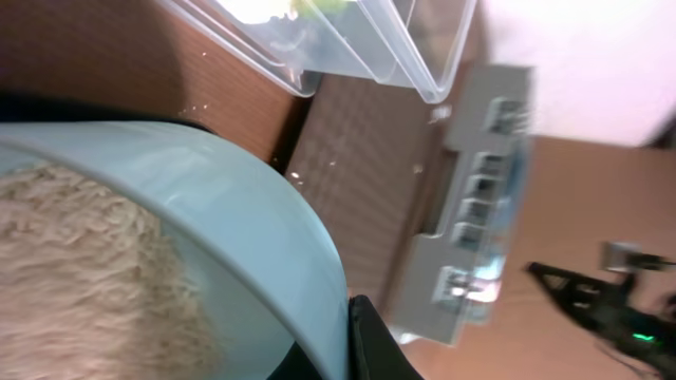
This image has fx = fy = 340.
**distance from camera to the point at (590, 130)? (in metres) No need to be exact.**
The point at (590, 130) sits about 0.92 metres away.

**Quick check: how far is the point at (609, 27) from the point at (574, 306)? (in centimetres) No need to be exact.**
The distance is about 46 centimetres.

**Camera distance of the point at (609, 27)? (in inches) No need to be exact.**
The camera is 22 inches from the point at (609, 27).

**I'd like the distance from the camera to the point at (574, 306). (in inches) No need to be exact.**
About 17 inches.

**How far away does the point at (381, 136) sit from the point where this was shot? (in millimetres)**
Roughly 364 millimetres from the viewpoint.

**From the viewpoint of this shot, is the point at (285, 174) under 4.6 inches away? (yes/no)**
No

